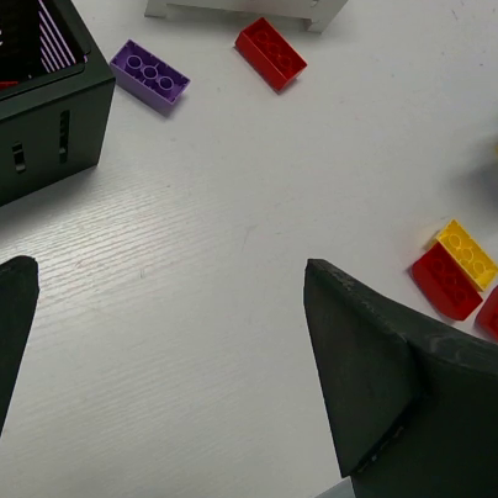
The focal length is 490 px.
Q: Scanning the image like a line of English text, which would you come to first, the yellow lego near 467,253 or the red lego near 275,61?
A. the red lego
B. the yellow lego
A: A
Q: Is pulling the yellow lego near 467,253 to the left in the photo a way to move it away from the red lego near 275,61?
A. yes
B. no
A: B
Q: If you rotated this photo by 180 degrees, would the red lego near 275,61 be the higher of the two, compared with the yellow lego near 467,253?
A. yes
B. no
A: B
